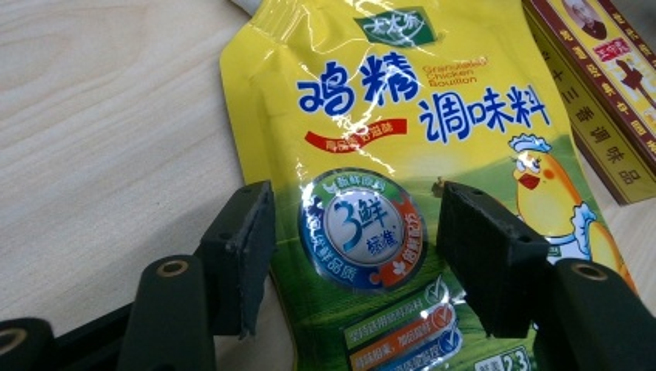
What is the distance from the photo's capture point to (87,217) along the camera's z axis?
107 mm

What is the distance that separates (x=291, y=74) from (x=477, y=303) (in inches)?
3.43

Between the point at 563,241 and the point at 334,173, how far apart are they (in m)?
0.074

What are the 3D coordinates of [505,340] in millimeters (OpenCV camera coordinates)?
(48, 42, 90)

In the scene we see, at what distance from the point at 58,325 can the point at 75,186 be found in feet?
0.139

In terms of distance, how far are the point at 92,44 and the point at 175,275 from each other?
11.5cm

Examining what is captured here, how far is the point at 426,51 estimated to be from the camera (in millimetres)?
132

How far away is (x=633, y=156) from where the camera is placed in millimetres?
152

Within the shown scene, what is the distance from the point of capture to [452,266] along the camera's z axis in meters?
0.091

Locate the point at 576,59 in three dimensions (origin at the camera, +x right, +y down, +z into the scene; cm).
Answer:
(11.7, -6.0, 15.7)

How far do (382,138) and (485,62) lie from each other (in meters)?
0.065

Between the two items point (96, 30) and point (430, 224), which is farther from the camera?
point (96, 30)

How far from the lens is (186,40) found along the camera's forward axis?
5.40 inches

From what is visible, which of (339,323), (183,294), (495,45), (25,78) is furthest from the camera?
(495,45)

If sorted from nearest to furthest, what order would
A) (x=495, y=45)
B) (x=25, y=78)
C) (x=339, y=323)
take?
(x=339, y=323)
(x=25, y=78)
(x=495, y=45)

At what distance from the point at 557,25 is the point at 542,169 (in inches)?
3.73

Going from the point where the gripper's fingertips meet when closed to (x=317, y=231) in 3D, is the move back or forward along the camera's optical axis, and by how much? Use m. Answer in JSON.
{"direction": "back", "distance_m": 0.023}

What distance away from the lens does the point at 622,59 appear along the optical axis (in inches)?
6.56

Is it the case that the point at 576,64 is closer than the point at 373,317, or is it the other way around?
the point at 373,317

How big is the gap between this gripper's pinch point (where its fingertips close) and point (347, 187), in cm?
1.9

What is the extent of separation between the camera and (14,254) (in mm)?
99

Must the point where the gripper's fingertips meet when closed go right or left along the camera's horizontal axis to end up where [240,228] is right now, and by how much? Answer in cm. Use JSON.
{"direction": "left", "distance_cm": 2.8}

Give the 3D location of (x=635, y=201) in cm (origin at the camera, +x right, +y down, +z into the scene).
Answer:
(14.6, 0.8, 15.9)

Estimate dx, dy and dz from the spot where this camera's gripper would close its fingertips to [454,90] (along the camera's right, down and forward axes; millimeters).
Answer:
(37, -42, 9)

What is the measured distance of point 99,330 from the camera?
59 millimetres

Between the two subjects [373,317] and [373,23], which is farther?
[373,23]

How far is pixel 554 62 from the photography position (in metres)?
0.164
